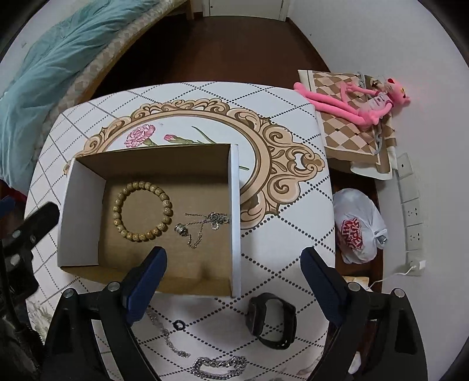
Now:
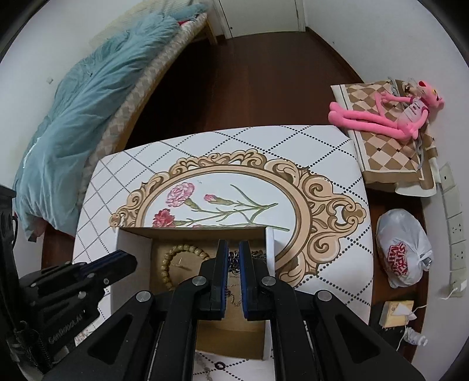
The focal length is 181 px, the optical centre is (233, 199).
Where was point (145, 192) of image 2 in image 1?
[104, 136]
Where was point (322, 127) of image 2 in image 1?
[286, 90]
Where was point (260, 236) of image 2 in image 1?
[223, 161]
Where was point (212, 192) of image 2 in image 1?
[173, 133]
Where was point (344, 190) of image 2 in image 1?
[304, 140]
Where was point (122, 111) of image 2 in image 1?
[89, 69]
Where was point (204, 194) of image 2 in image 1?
[164, 135]
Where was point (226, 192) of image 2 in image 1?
[187, 132]
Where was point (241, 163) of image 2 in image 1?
[204, 109]
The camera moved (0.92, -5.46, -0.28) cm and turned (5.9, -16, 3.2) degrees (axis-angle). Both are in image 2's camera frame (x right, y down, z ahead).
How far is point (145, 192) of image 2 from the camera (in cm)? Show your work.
Match in image 1: (104, 136)
Lens distortion: too large to triangulate
Depth ≈ 28.9 cm
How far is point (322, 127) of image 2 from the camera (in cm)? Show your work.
Match in image 1: (286, 90)
Lens distortion: too large to triangulate
Depth ≈ 24.8 cm
